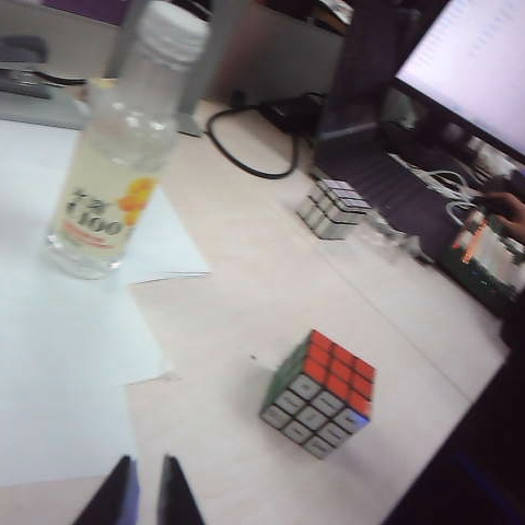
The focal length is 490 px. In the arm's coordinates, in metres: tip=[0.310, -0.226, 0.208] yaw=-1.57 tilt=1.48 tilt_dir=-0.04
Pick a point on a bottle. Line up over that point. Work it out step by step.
Bottle: pixel (117, 153)
Going straight down, the gripper lands: below the picture
Gap right in the picture ≈ -0.027 m
Gap up in the picture ≈ 0.254 m
Picture right, in the arm's axes = (cos(yaw), sin(yaw)) = (cos(-1.57), sin(-1.57)) = (0.001, -1.000)
Picture up, in the arm's axes = (-sin(yaw), cos(yaw)) = (1.000, 0.001)
Move = gap right × picture right + gap up × picture up = -0.027 × (0.001, -1.000) + 0.254 × (1.000, 0.001) = (0.254, 0.027) m
New position = tip + move = (0.310, -0.226) + (0.254, 0.027) = (0.564, -0.199) m
Length of the move = √(0.254² + 0.027²) = 0.255 m
Lined up to begin with (within 0.02 m)? 0.255 ≥ 0.02, so no
